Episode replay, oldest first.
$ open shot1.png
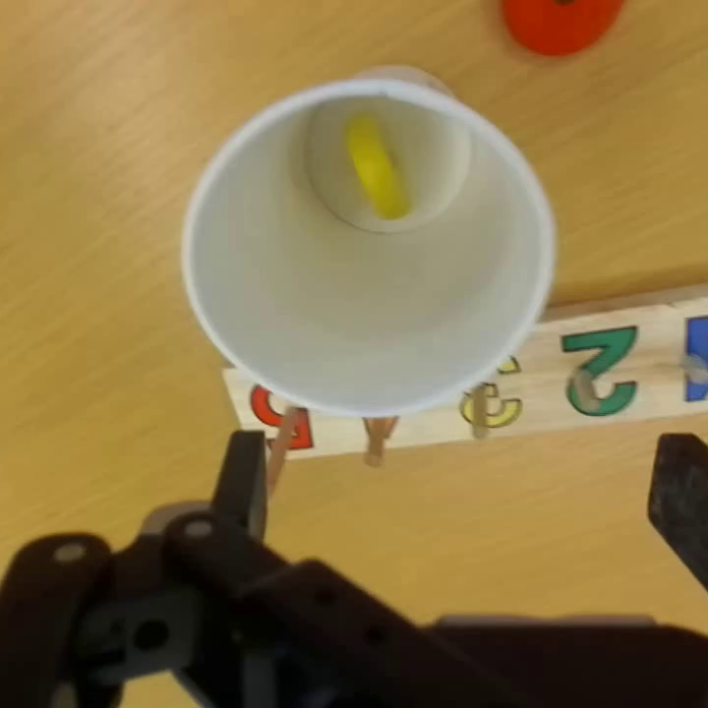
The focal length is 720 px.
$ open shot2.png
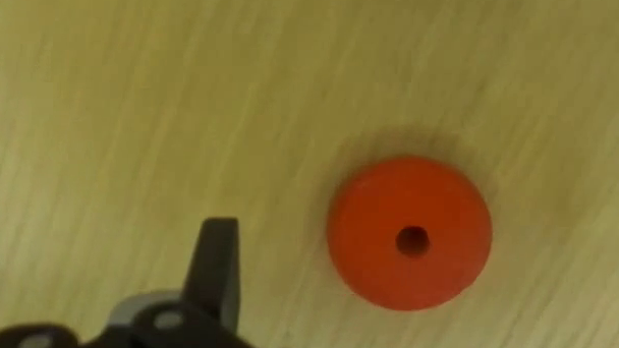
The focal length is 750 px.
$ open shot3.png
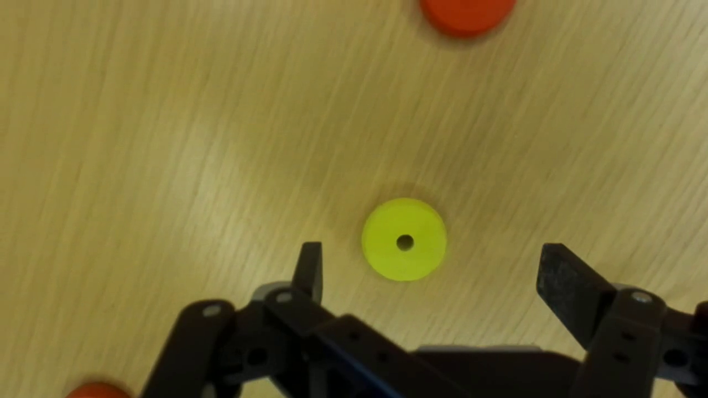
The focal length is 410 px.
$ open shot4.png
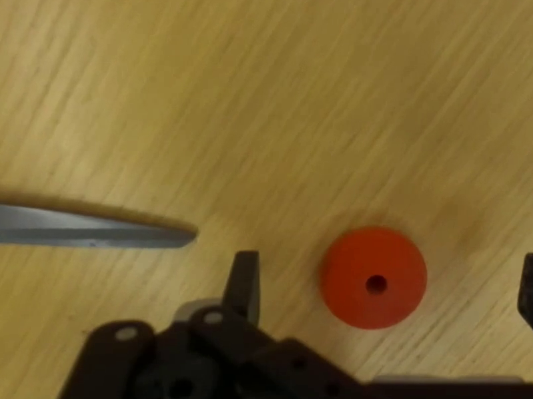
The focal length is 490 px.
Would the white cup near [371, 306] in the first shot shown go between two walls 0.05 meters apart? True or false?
False

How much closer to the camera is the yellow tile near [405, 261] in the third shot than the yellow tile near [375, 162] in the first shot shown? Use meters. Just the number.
0.070

